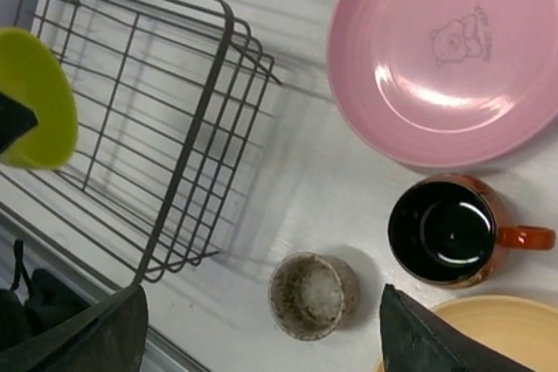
Relative to the lime-green bowl @ 12,60, the pink plate @ 468,19 is on the right in the image.
To avoid the speckled beige cup, the gripper should sidestep left.
The lime-green bowl @ 12,60 is the target; the vertical direction the speckled beige cup needs to travel in the image is up.
Vertical direction of the speckled beige cup from the pink plate @ 468,19 in the frame: down
